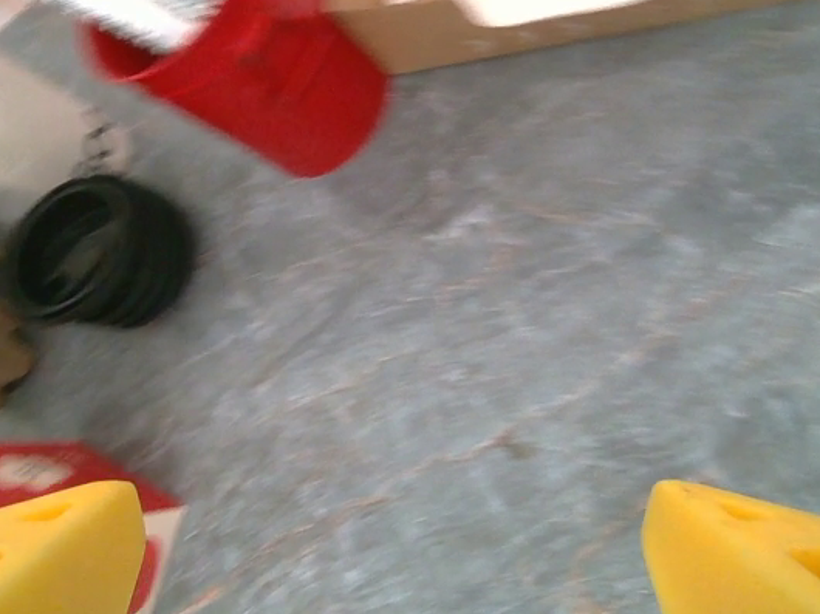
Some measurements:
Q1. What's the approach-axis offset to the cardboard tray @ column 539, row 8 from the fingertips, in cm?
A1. roughly 22.5 centimetres

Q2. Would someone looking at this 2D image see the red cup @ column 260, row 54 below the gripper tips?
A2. no

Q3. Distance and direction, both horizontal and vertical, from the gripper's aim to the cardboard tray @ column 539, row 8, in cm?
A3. right: 6.6 centimetres / up: 6.4 centimetres

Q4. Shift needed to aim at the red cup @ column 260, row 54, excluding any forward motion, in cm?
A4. left: 5.2 centimetres / up: 4.8 centimetres

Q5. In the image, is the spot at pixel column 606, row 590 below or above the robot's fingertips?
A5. below

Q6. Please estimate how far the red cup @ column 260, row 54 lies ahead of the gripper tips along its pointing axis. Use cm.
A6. roughly 18.7 centimetres

